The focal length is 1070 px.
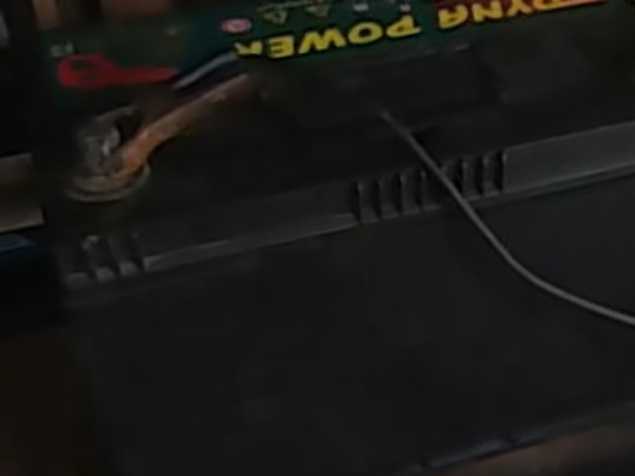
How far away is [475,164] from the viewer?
436mm

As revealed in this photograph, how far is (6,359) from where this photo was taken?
2.093ft

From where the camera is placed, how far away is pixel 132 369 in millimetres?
450

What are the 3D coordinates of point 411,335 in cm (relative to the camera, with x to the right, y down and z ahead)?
(4.3, 4.5, 48.6)

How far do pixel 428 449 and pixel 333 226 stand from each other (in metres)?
0.18

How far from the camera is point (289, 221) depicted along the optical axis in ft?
1.39

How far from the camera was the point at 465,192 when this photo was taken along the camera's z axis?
1.436ft

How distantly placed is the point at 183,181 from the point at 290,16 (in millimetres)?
140

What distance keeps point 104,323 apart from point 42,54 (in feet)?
0.47

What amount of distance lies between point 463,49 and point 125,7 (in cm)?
32.0

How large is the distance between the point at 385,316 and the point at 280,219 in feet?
0.25

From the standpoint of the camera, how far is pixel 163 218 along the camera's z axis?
0.41 metres

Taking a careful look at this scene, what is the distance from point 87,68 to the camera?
0.50 metres

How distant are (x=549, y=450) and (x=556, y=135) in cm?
20.4

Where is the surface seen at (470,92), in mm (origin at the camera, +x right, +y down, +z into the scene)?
(68, -65, 476)

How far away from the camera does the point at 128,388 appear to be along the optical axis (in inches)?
17.98

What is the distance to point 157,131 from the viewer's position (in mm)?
426

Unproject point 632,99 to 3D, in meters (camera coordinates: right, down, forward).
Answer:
(0.137, -0.061, 0.460)
